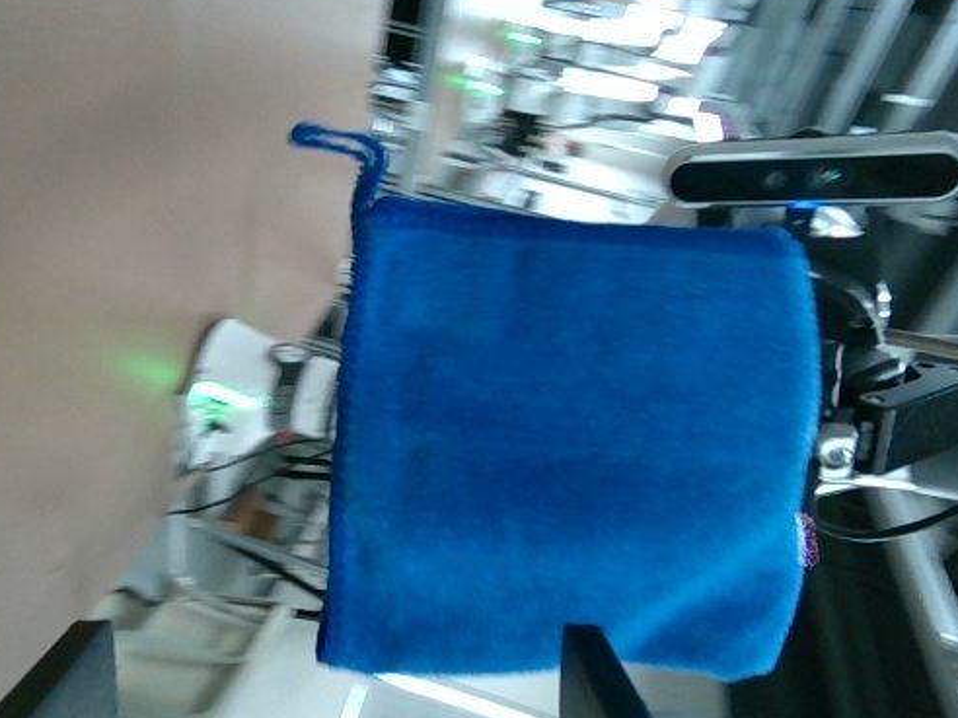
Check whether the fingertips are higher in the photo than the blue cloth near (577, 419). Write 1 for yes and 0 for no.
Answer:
0
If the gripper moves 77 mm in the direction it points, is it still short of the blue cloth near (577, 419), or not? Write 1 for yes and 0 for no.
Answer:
0
